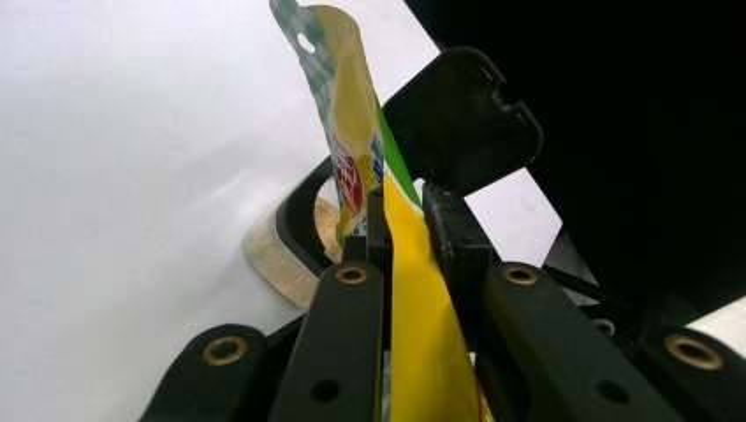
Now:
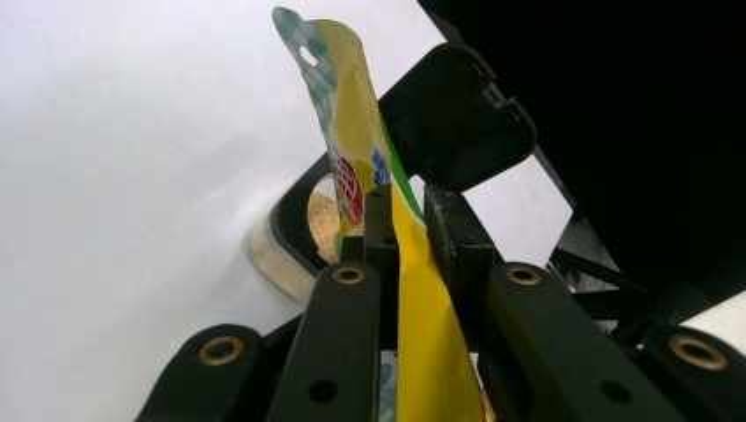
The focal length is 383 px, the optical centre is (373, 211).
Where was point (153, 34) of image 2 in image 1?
[156, 32]
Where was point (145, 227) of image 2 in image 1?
[142, 226]
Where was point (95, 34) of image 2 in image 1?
[97, 29]
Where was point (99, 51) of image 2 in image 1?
[100, 47]
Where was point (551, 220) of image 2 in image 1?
[542, 230]
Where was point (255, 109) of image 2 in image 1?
[256, 111]
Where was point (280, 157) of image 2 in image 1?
[280, 159]
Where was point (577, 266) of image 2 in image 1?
[559, 280]
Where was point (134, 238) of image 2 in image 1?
[131, 236]
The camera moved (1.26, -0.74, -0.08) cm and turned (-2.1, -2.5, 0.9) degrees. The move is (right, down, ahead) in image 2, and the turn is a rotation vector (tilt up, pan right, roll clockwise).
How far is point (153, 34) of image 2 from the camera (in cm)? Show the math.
In image 1: (156, 32)
Lens distortion: small
Corrected for the turn = (156, 32) rotated by (2.1, 2.5, -0.9) degrees = (171, 22)
Parallax in x = 171 - 153 = 18 px
Pixels from centre = 171 - 373 = -202 px
Depth = (focal length · move right - pixels from centre · move ahead) / parallax = (383 · 1.26 - (-202) · (-0.08)) / 18 = (482.58 - 16.16) / 18 = 466.42 / 18 = 25.9 cm
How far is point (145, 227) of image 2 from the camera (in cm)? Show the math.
In image 1: (142, 226)
Lens distortion: small
Corrected for the turn = (142, 226) rotated by (2.1, 2.5, -0.9) degrees = (165, 215)
Parallax in x = 165 - 145 = 20 px
Pixels from centre = 165 - 373 = -208 px
Depth = (focal length · move right - pixels from centre · move ahead) / parallax = (383 · 1.26 - (-208) · (-0.08)) / 20 = (482.58 - 16.64) / 20 = 465.94 / 20 = 23.3 cm
